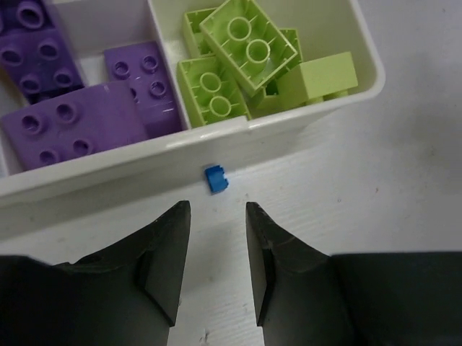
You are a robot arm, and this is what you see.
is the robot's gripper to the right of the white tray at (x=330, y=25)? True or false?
False.
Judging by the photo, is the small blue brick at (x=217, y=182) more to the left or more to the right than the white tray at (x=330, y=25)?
Left.
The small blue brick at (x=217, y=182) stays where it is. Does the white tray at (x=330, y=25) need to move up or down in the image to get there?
Down.
